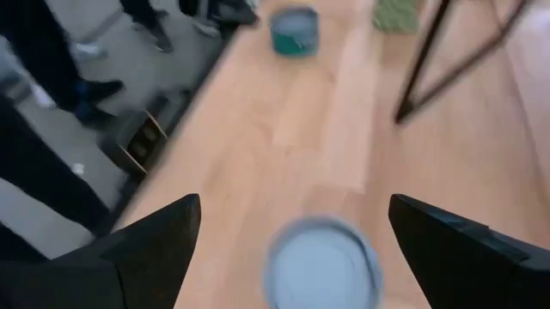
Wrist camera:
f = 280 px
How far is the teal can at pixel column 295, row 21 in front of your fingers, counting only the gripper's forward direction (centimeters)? 28.5
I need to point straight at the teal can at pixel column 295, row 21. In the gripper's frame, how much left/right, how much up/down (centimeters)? right 1.6 / up 9.1
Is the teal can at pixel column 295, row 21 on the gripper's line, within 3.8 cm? No.
